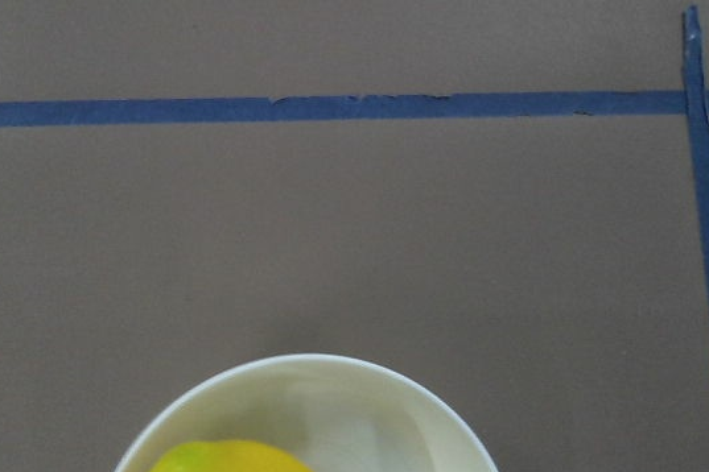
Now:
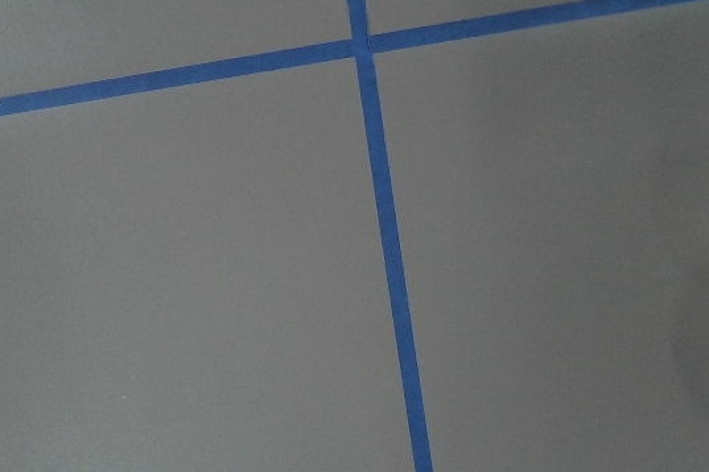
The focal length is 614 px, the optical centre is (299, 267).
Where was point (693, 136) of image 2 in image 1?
[101, 310]
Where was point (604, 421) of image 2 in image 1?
out of view
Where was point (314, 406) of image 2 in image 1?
out of view
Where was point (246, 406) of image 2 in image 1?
out of view
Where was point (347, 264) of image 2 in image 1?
out of view
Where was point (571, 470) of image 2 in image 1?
out of view
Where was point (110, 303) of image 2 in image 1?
out of view
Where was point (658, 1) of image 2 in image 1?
[75, 116]
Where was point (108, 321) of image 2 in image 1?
out of view
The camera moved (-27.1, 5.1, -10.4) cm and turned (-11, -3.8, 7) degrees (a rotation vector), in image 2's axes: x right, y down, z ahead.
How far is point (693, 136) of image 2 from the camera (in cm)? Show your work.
Match in image 1: (101, 310)
Lens distortion: small
Corrected for the turn = (101, 310) rotated by (11, 3.8, -7) degrees = (144, 213)
Disparity in x = 144 - 693 = -549 px
Pixels from centre = 144 - 299 = -155 px
Depth = (focal length * move right - pixels from centre * move ahead) / disparity = (614 * (-27.1) - (-155) * (-10.4)) / (-549) = (-16639.4 - 1612) / (-549) = -18251.4 / (-549) = 33.2 cm
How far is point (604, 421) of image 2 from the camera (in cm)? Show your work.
Match in image 1: out of view, so can't triangulate
Depth ~ 34.6 cm
